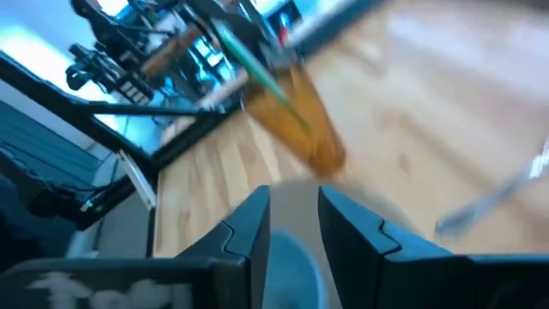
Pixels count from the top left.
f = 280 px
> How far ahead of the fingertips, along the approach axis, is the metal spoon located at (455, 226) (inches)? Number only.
5.5
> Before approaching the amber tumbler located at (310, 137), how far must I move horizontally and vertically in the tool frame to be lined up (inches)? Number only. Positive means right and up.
1.4, -1.9
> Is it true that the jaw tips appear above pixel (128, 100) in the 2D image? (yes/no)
no
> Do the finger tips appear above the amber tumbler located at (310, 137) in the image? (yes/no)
no
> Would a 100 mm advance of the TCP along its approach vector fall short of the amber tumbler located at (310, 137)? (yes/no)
yes
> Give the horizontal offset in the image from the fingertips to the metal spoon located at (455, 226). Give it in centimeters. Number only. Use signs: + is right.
17.1
